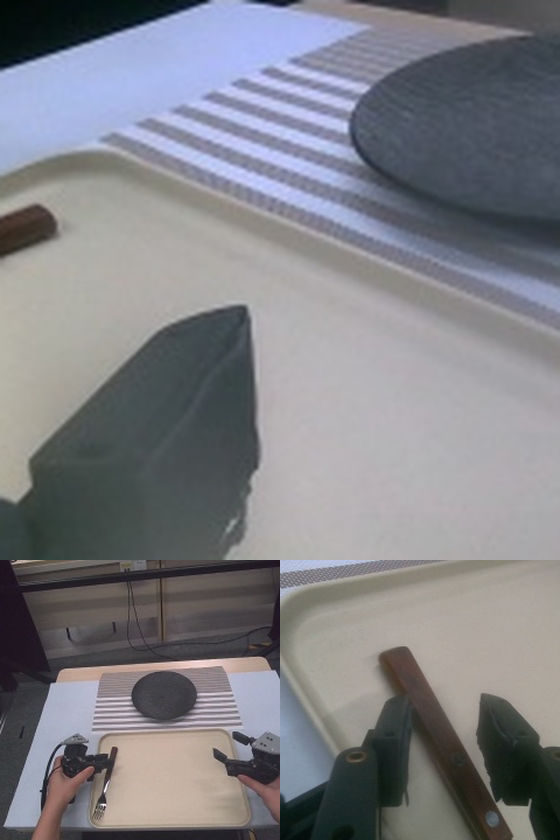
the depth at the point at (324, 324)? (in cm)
Roughly 26.5 centimetres.

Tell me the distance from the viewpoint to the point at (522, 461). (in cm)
The depth is 19.8 centimetres.

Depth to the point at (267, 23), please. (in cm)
I'd say 59.0 centimetres.

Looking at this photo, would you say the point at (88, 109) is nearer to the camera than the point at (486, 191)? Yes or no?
no

